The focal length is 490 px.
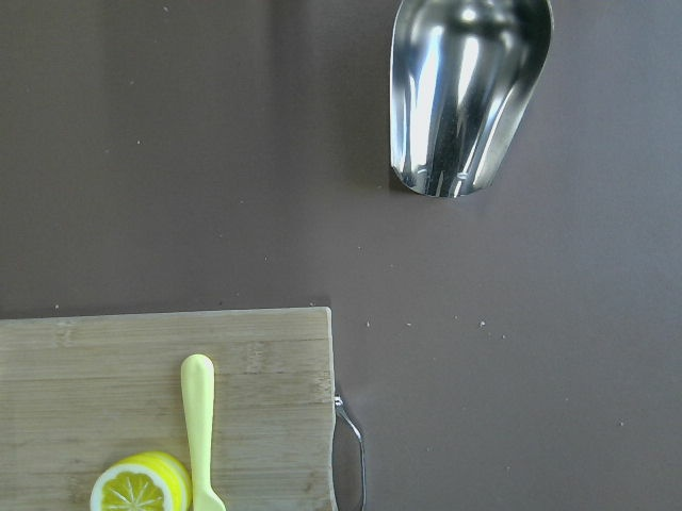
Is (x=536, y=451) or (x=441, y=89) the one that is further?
(x=536, y=451)

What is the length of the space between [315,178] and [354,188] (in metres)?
0.028

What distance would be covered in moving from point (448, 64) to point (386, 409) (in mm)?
240

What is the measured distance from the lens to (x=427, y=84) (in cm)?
31.9

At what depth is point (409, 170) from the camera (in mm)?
330

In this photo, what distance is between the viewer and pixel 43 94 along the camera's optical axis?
1.164 feet

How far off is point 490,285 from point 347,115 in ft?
0.515

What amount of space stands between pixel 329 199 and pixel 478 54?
0.446ft

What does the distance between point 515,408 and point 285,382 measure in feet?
0.539

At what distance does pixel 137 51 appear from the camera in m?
0.351

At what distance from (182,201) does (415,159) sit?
6.58 inches

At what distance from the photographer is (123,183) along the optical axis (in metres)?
0.355

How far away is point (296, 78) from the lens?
0.347m

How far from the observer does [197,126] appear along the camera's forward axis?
351mm

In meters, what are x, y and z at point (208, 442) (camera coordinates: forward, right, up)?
(0.336, -0.091, -0.129)

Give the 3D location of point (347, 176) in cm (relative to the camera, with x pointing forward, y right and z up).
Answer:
(34.9, 0.4, 5.5)

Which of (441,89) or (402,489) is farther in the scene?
(402,489)

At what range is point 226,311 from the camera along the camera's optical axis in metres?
0.348

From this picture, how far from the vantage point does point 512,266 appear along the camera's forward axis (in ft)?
1.138

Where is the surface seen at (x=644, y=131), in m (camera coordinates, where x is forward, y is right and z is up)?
(0.339, 0.208, 0.085)
